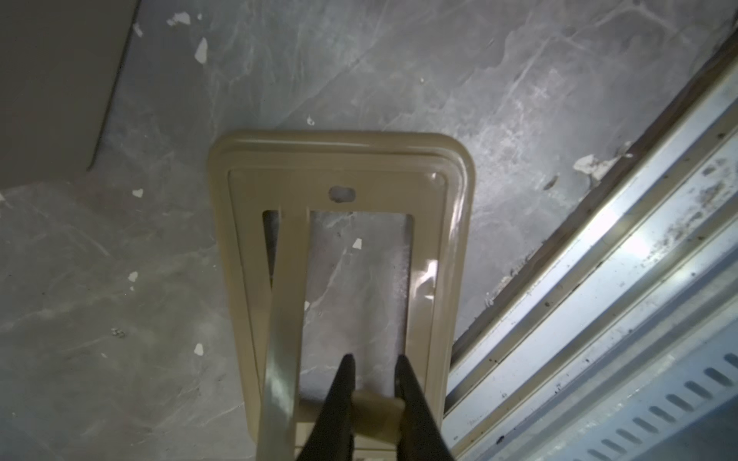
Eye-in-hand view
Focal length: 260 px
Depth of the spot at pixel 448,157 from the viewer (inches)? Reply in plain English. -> From where the picture was taken, the spot at pixel 448,157 is about 4.5 in away.
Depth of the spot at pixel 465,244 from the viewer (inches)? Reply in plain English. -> From where the picture was taken, the spot at pixel 465,244 is about 5.0 in away.
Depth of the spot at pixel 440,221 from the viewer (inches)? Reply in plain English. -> From where the picture was taken, the spot at pixel 440,221 is about 4.8 in away.
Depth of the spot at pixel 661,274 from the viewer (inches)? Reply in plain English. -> From where the picture was taken, the spot at pixel 661,274 is about 4.8 in away.
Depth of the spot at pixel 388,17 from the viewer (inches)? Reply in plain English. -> From where the picture was taken, the spot at pixel 388,17 is about 4.0 in away.
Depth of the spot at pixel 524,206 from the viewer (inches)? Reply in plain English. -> From where the picture was taken, the spot at pixel 524,206 is about 4.8 in away.
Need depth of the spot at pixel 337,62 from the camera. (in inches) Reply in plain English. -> The camera is separated from the spot at pixel 337,62 by 4.3 in.
